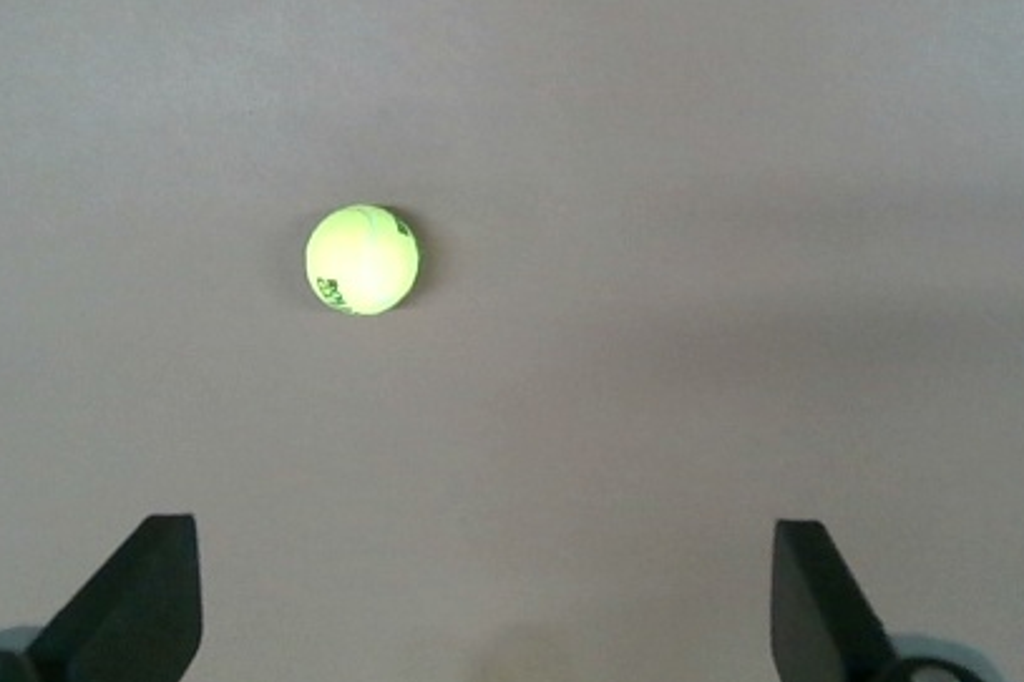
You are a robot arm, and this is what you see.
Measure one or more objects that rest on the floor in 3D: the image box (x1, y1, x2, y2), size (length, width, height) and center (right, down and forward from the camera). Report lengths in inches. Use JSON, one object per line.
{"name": "yellow tennis ball", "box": [307, 204, 420, 315], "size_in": [2.5, 2.5, 2.3], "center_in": [-3.5, -2.1, 24.0]}

